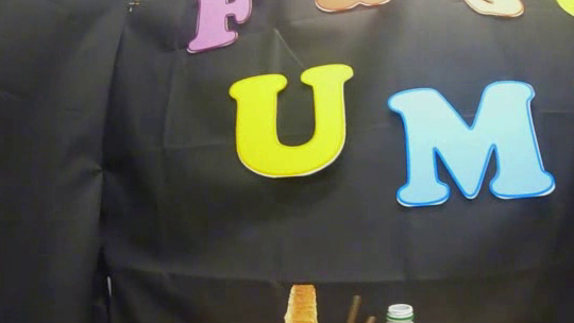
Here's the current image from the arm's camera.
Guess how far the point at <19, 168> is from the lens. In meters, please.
0.707m
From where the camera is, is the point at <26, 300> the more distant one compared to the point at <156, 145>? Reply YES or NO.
NO
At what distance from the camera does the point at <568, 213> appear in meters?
0.585m
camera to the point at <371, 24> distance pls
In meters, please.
0.844m
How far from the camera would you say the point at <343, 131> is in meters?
0.798m
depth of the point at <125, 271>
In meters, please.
0.911m
